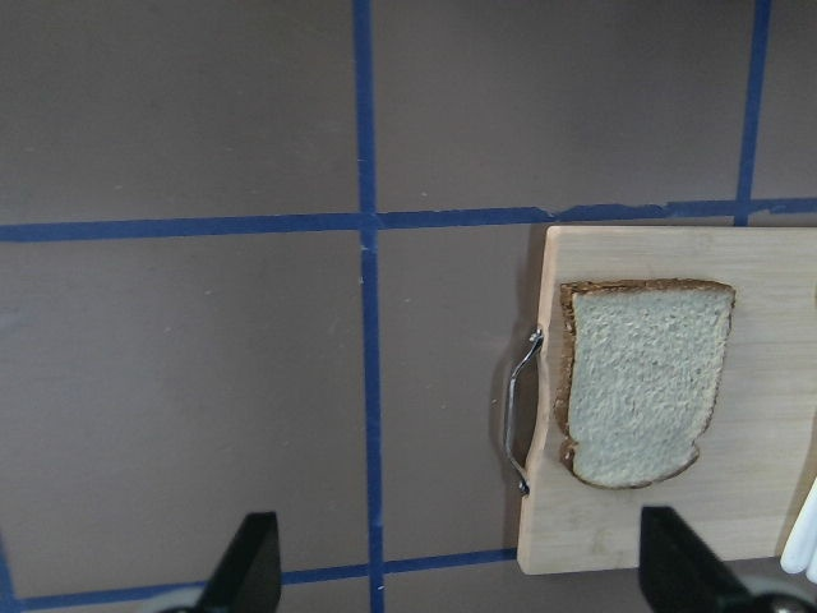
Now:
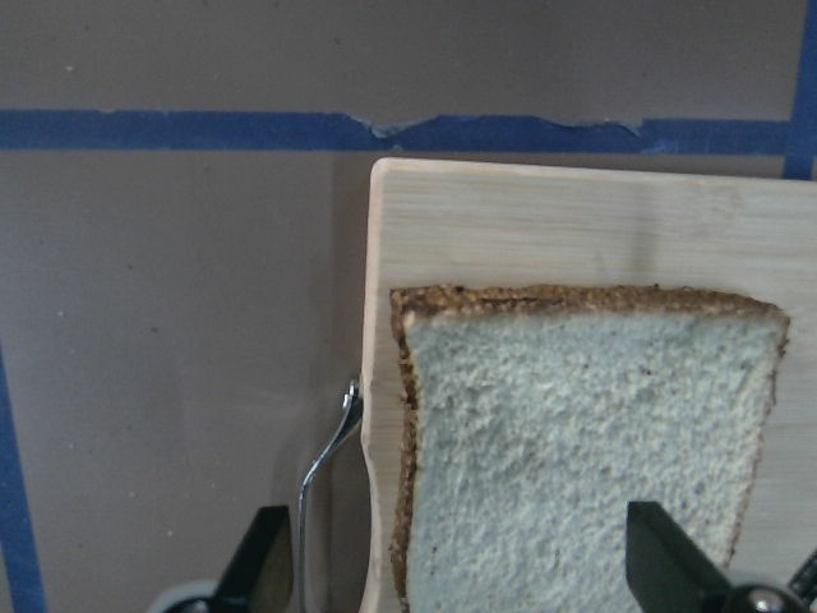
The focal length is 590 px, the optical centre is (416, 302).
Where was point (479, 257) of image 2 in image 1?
[596, 268]
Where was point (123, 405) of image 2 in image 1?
[430, 342]
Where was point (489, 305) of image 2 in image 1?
[607, 289]
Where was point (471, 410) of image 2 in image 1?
[598, 335]
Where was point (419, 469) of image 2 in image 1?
[575, 362]
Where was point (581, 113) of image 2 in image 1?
[639, 201]
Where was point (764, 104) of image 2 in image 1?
[722, 192]
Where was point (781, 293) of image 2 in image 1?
[732, 279]
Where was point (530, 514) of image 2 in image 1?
[622, 384]
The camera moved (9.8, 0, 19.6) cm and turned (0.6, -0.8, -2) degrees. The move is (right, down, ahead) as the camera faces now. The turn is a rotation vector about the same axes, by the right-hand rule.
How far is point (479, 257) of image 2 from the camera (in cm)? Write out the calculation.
Match in image 1: (596, 268)
Lens distortion: small
Corrected for the turn = (596, 268) rotated by (-0.6, 0.8, 2) degrees = (606, 281)
Parallax in x = 606 - 479 = 127 px
Pixels from centre = 606 - 416 = 190 px
Depth = (focal length * move right - pixels from centre * move ahead) / parallax = (590 * 9.8 - 190 * 19.6) / 127 = (5782 - 3724) / 127 = 2058 / 127 = 16.2 cm
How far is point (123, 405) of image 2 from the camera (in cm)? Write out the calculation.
Match in image 1: (430, 342)
Lens distortion: small
Corrected for the turn = (430, 342) rotated by (-0.6, 0.8, 2) degrees = (437, 349)
Parallax in x = 437 - 123 = 314 px
Pixels from centre = 437 - 416 = 21 px
Depth = (focal length * move right - pixels from centre * move ahead) / parallax = (590 * 9.8 - 21 * 19.6) / 314 = (5782 - 411.6) / 314 = 5370.4 / 314 = 17.1 cm
